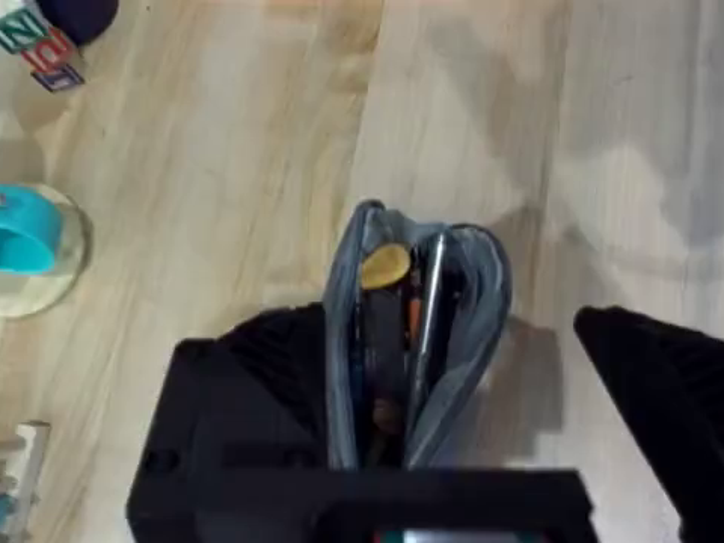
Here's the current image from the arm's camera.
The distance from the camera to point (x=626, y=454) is 14 inches.
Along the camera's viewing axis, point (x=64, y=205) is 15 inches out.
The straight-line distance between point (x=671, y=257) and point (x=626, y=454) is 5 inches.
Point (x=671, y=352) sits 6 inches from the camera.
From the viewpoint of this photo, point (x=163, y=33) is 17 inches away.
